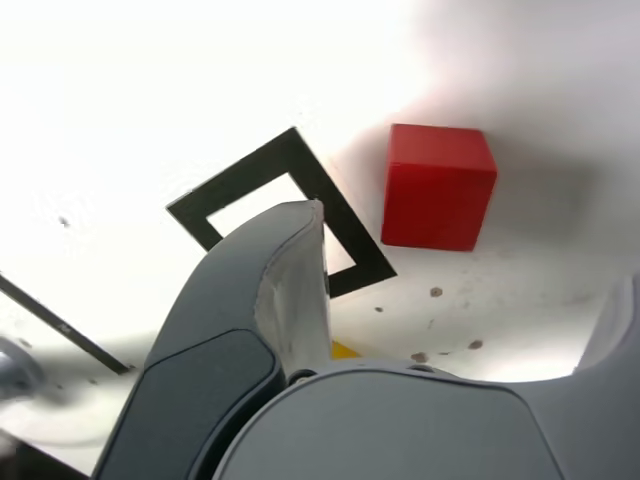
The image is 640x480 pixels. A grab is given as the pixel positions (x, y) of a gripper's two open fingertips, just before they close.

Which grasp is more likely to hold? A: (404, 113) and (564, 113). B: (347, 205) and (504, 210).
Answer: B

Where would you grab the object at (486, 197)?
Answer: [[361, 170], [499, 181]]

